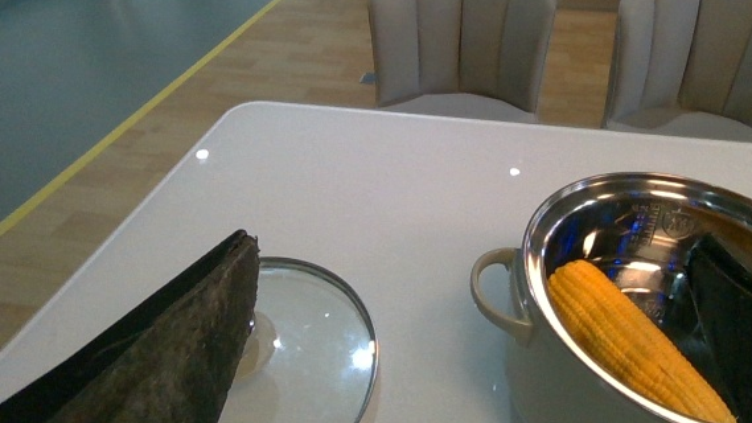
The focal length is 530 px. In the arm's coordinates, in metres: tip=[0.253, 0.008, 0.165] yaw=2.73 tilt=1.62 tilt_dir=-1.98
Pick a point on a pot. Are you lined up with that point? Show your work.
Pot: at (632, 222)
Spot straight below the gripper: below the image
Error right in the image ~ 0.185 m
Error up in the image ~ 0.306 m
Image right, in the arm's axes = (cos(yaw), sin(yaw)) = (cos(2.73), sin(2.73)) = (-0.916, 0.400)
Image up, in the arm's axes = (-sin(yaw), cos(yaw)) = (-0.400, -0.916)
Move = error right * image right + error up * image up = 0.185 * (-0.916, 0.400) + 0.306 * (-0.400, -0.916) = (-0.292, -0.206) m
New position = tip + move = (0.253, 0.008) + (-0.292, -0.206) = (-0.039, -0.198) m
Distance to move = sqrt((-0.292)**2 + (-0.206)**2) = 0.357 m
Lined up (within 0.02 m)? 0.357 >= 0.02, so no
